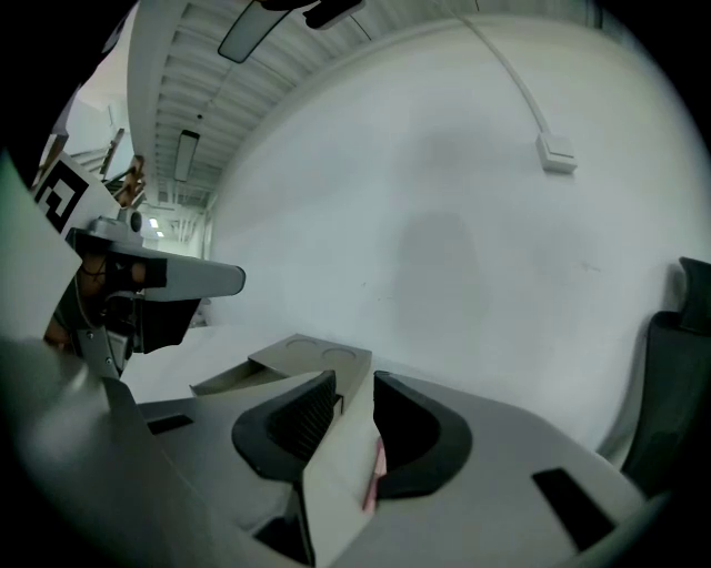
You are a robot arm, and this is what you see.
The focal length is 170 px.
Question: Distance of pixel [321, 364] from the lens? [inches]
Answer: 13.2 inches.

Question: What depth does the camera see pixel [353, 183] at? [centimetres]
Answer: 52.3 centimetres.

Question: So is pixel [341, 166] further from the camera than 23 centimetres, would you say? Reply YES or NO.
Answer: YES.

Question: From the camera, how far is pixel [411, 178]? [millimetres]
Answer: 415 millimetres.

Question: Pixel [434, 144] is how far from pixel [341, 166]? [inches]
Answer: 13.4 inches.

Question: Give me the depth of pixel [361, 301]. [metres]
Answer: 0.503 metres.

